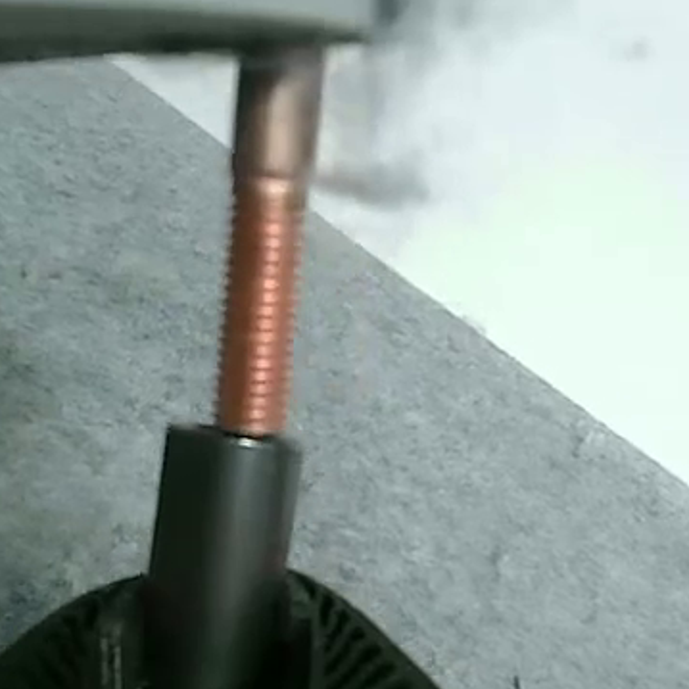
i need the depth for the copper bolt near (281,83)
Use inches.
I'd estimate 4.5 in.
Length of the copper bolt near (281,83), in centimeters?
5.0 cm or so.
